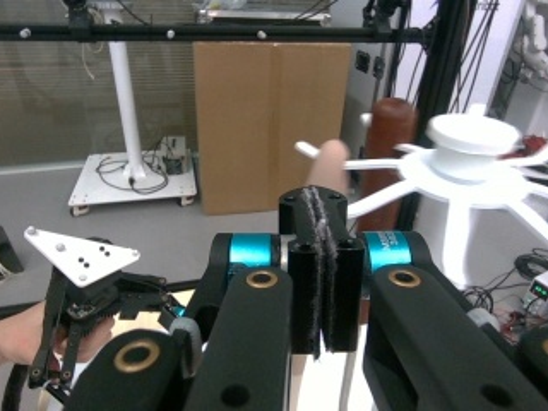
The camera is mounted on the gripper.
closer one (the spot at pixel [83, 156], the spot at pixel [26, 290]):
the spot at pixel [26, 290]
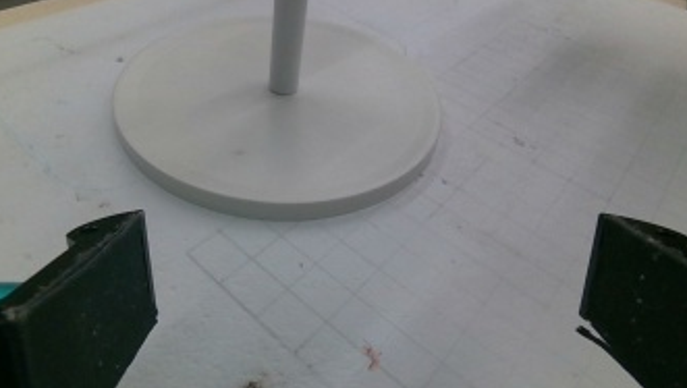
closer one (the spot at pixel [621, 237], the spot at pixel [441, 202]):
the spot at pixel [621, 237]
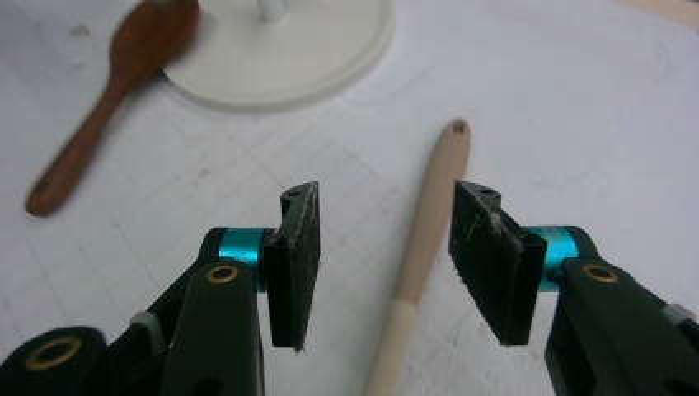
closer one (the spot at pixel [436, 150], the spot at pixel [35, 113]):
the spot at pixel [436, 150]
